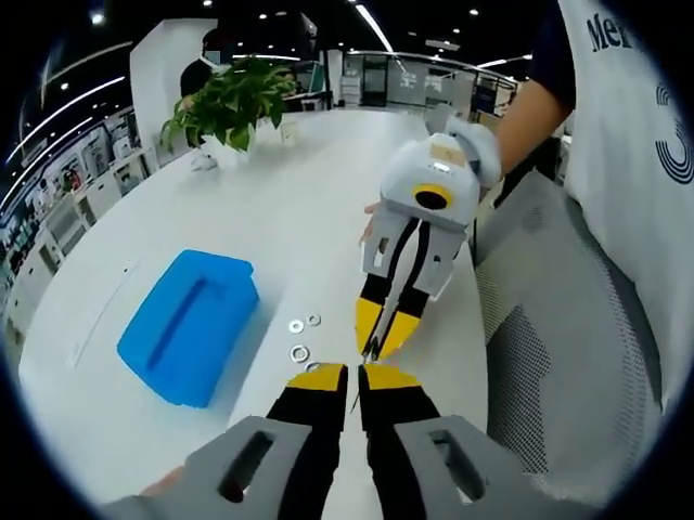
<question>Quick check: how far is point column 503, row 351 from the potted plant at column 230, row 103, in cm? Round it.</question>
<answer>about 69 centimeters</answer>
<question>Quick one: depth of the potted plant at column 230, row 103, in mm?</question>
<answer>about 383 millimeters</answer>
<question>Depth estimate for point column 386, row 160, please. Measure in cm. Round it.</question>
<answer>about 58 centimeters</answer>
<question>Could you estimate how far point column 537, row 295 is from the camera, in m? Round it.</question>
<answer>about 0.21 meters</answer>
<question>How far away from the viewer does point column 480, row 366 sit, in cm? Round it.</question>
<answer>about 19 centimeters</answer>
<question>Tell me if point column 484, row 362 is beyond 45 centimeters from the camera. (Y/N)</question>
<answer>N</answer>
